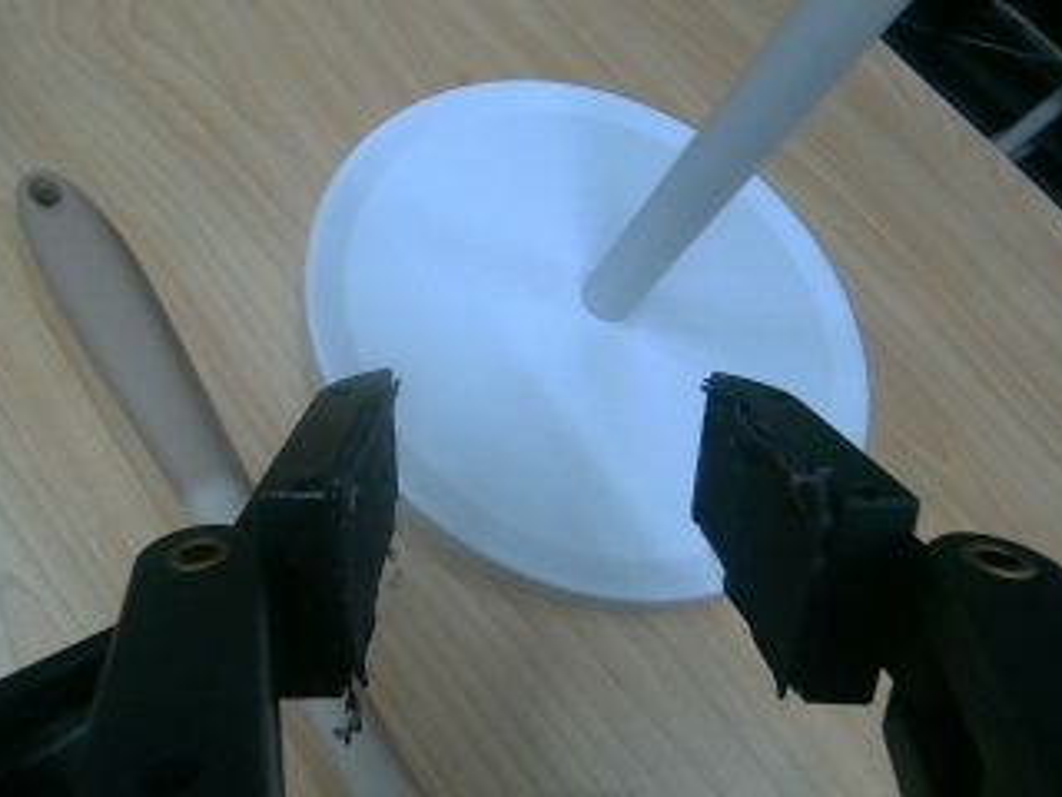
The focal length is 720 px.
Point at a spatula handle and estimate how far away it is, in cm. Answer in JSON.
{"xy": [131, 376], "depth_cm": 20.1}
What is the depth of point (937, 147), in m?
0.368
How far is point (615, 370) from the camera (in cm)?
24.5
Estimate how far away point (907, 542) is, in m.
0.071
